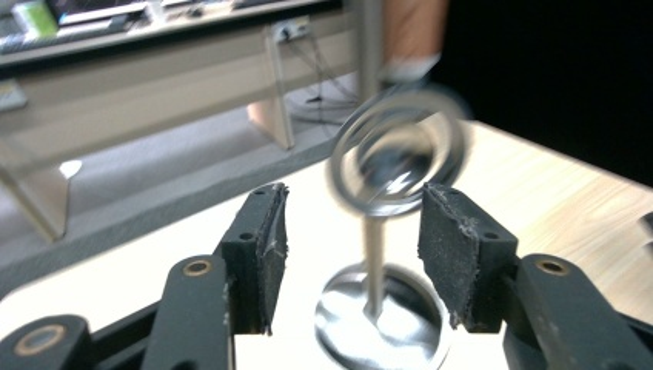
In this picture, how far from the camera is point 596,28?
roughly 3.1 feet
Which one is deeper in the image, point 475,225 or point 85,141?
point 85,141
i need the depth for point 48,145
roughly 5.0 feet
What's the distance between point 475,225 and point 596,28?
roughly 4.0 feet
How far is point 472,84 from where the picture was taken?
roughly 4.6 feet
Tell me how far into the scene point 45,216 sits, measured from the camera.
roughly 5.4 feet
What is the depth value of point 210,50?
roughly 5.6 feet
